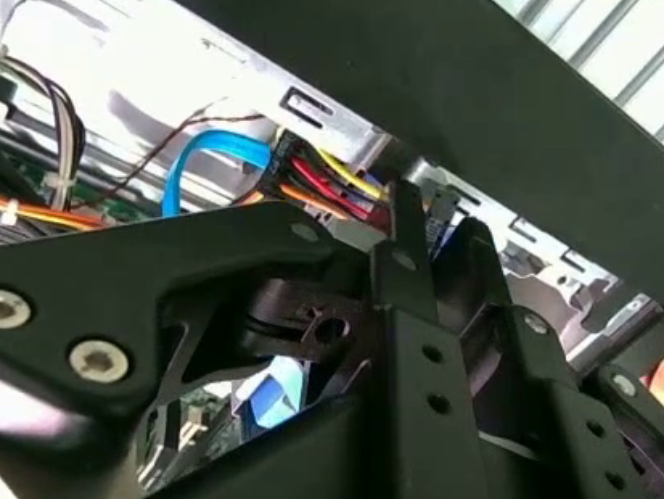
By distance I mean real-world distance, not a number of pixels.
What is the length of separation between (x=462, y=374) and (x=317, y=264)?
0.035 metres

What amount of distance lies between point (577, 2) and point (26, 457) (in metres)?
0.321

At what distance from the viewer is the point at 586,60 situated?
1.082 feet

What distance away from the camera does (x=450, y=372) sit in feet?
0.292

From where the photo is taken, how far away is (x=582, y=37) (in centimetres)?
32.2

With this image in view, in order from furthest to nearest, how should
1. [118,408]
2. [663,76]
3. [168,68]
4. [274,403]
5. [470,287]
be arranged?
1. [663,76]
2. [168,68]
3. [274,403]
4. [470,287]
5. [118,408]

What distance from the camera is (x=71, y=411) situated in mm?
67

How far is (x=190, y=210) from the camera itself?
1.145 feet

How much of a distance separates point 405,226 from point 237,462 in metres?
0.073

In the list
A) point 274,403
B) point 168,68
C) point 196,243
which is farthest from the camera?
point 168,68

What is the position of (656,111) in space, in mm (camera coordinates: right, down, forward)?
(186, -79, 352)

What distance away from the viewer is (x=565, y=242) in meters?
0.172

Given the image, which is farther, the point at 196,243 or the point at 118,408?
the point at 196,243

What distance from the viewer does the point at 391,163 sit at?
0.509ft

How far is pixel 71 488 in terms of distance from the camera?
72mm

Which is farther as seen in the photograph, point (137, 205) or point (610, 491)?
point (137, 205)

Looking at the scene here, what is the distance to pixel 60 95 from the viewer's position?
263 millimetres

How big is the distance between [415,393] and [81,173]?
0.945 feet

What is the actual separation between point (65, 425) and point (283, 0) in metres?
0.091

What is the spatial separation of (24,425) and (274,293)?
0.047 meters

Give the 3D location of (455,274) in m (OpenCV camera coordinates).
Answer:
(0.030, 0.006, 0.150)

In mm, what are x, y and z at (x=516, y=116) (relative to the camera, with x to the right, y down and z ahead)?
(43, -31, 146)

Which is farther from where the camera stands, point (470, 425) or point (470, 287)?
point (470, 287)
